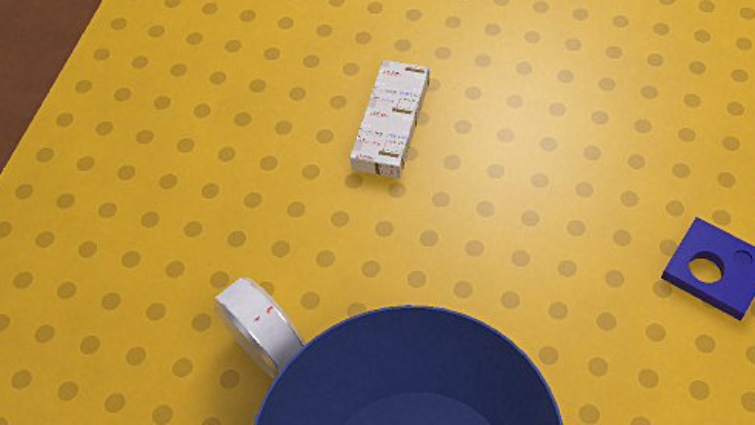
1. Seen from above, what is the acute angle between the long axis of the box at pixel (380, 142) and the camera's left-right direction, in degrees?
75
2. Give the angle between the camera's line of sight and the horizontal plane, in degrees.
59
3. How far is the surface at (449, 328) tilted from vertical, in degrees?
5
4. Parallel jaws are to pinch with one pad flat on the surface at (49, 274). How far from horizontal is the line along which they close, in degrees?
90
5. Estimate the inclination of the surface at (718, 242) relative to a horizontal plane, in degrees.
0
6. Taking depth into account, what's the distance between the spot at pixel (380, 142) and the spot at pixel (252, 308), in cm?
23
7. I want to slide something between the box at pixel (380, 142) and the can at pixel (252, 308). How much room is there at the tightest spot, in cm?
16
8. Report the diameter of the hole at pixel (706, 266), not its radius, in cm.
3
